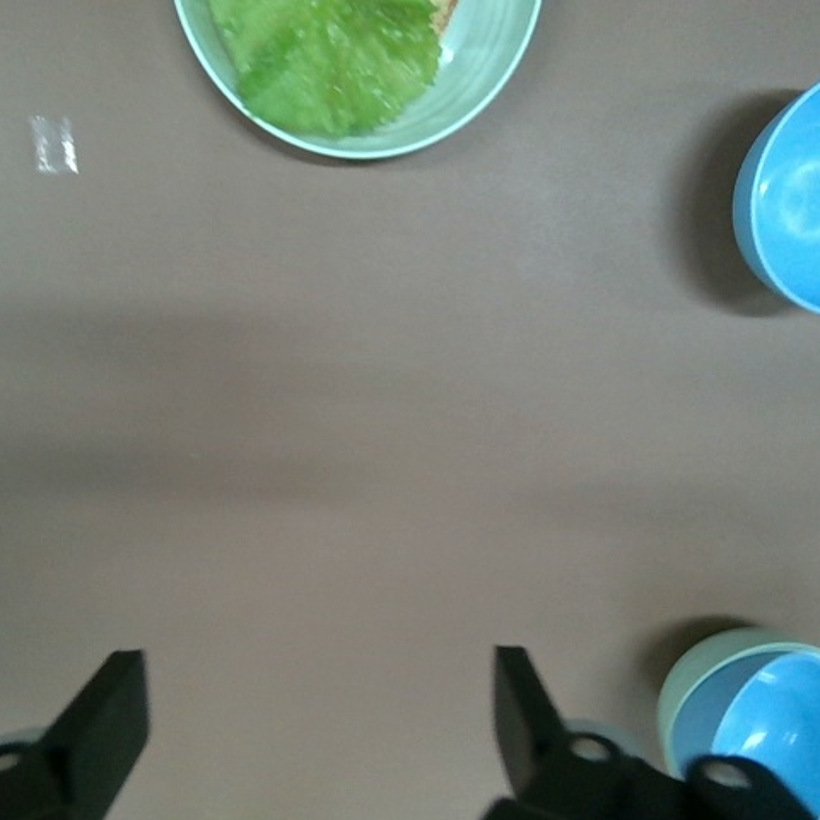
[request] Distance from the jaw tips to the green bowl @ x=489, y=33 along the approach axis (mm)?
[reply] 220 mm ahead.
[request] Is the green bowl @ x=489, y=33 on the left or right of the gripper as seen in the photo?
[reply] Right!
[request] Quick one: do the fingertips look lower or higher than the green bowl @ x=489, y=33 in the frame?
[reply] In the frame, the fingertips appear lower than the green bowl @ x=489, y=33.
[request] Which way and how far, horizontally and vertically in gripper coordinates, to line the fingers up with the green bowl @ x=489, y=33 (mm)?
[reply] Move 79 mm right and 255 mm up.
